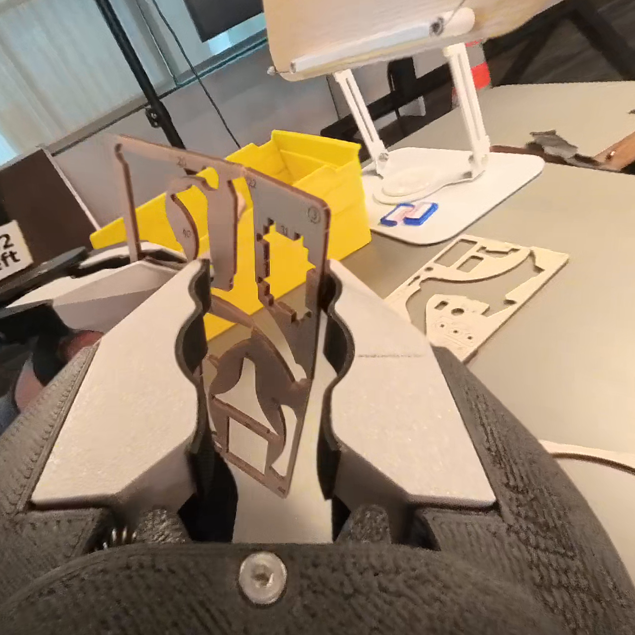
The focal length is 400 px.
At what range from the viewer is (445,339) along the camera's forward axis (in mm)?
298

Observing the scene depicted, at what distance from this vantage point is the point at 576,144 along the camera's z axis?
1.436ft

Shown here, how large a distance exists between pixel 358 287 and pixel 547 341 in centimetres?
20.6

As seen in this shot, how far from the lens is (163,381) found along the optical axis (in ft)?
0.267

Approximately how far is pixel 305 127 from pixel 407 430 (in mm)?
3005

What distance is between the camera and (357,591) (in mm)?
51

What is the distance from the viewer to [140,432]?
2.78 inches

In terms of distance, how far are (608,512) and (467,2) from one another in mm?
337

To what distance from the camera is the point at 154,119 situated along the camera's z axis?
74.3 centimetres

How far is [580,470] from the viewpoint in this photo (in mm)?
216

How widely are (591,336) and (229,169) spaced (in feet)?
0.817

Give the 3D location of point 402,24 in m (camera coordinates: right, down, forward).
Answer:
(0.070, -0.253, 0.346)

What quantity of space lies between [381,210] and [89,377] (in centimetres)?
42.5

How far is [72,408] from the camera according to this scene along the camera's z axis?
73mm

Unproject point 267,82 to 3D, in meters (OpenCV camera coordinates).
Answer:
(-0.340, -1.527, 2.517)

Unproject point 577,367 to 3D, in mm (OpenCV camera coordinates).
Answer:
(147, 28, 257)

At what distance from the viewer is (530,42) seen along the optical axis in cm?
167.8
